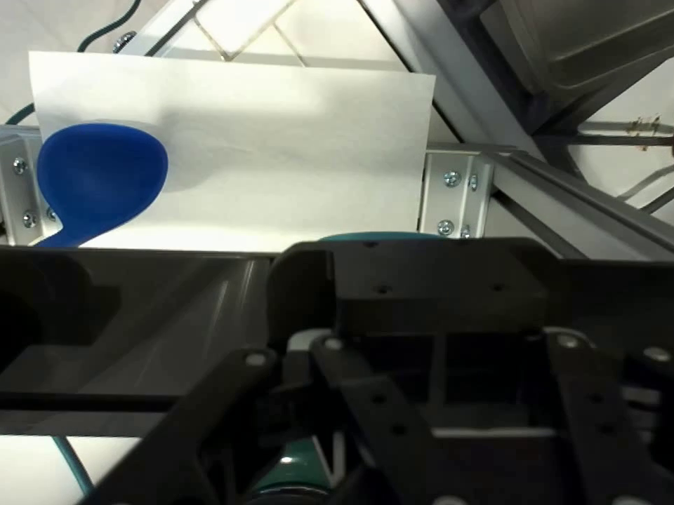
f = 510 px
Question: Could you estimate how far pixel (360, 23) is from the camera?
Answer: Pixel (360, 23) sits about 402 mm away.

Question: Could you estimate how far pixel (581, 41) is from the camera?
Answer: Pixel (581, 41) sits about 394 mm away.

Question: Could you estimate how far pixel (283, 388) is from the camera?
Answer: Pixel (283, 388) sits about 116 mm away.

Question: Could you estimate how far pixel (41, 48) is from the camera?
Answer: Pixel (41, 48) sits about 1296 mm away.

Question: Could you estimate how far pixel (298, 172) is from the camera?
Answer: Pixel (298, 172) sits about 396 mm away.

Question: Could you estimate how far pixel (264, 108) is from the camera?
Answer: Pixel (264, 108) sits about 375 mm away.

